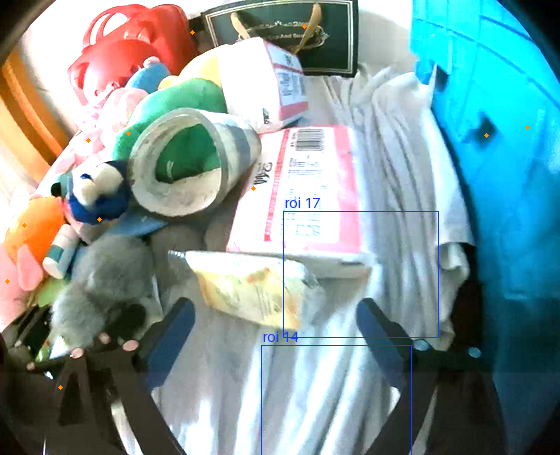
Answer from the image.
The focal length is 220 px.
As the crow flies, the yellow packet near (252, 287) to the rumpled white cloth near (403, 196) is 14.1 centimetres.
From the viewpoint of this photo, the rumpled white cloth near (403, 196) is 15.7 centimetres away.
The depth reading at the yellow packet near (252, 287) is 12.1 centimetres.
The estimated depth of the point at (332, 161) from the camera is 13.6 centimetres.
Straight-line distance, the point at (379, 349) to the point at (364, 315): 2.1 centimetres.
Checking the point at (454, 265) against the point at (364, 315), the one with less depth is the point at (364, 315).
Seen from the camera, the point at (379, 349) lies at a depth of 7.7 centimetres.
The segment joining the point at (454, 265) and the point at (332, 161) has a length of 12.2 centimetres.
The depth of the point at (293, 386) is 11.6 centimetres.
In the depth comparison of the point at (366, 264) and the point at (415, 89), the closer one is the point at (366, 264).
